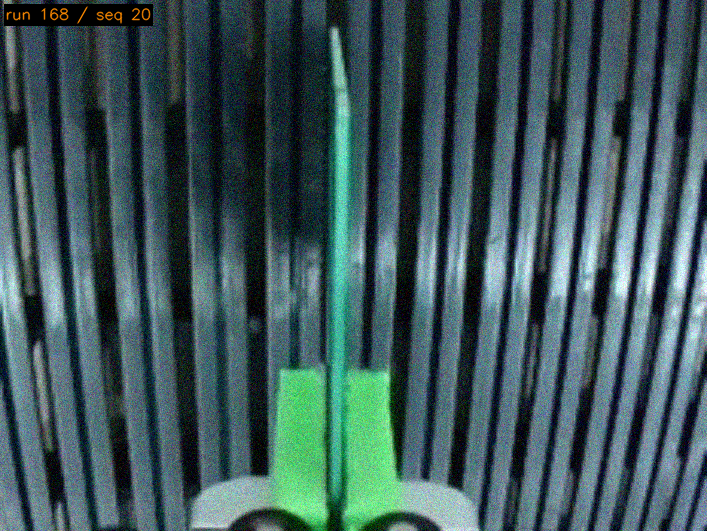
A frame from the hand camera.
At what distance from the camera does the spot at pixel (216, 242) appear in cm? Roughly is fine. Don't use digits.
nineteen centimetres
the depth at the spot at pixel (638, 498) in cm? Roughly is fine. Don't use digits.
twenty-three centimetres
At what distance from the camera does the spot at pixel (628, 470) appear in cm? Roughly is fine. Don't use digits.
twenty-three centimetres
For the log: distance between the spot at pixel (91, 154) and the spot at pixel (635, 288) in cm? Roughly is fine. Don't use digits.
thirteen centimetres
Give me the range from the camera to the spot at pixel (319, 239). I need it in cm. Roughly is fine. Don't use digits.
nineteen centimetres
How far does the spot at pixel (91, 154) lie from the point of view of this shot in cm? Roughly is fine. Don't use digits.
eighteen centimetres
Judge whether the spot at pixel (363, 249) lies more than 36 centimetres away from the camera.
no
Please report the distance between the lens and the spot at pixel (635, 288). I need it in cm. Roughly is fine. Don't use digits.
twenty-one centimetres
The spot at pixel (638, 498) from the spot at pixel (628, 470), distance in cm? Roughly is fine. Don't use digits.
one centimetre
